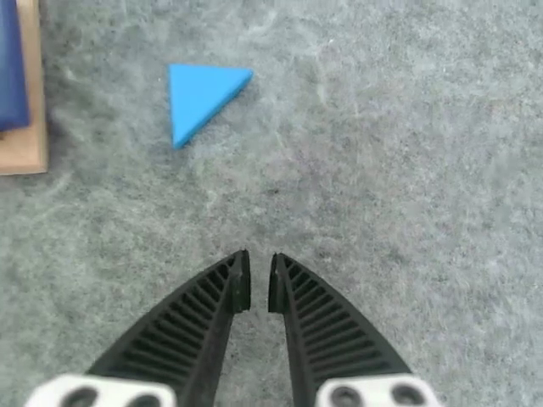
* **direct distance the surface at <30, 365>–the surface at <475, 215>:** 20.5 cm
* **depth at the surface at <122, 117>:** 15.8 cm
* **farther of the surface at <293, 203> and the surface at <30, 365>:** the surface at <293, 203>
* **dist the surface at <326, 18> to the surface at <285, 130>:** 6.6 cm
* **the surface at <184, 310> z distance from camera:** 10.1 cm
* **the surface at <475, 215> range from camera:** 19.9 cm
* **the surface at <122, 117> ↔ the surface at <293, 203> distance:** 8.0 cm
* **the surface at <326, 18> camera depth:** 19.4 cm
